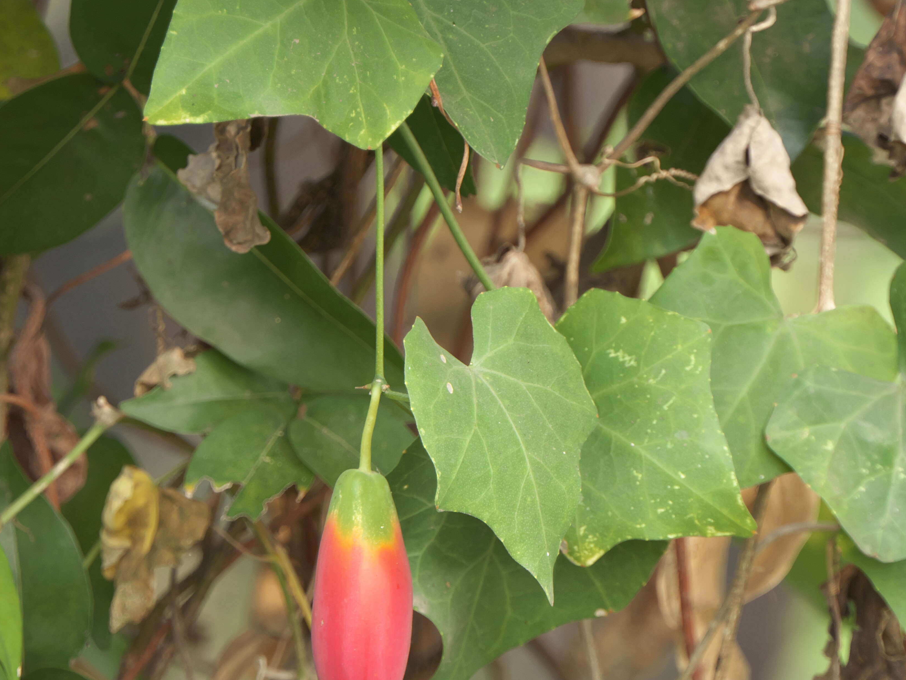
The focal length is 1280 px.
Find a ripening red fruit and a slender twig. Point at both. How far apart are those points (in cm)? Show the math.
Ripening red fruit: at (361, 598), depth ≈ 21.0 cm
Slender twig: at (444, 206), depth ≈ 25.4 cm
Difference in the image plane ≈ 7.4 cm
Depth difference = 25.4 - 21.0 = 4.4 cm
Total distance = √(difference in the image plane² + depth difference²) = √(7.4² + 4.4²) = 8.6 cm
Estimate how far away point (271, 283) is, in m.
0.289
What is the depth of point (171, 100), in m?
0.211
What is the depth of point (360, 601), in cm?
21.0
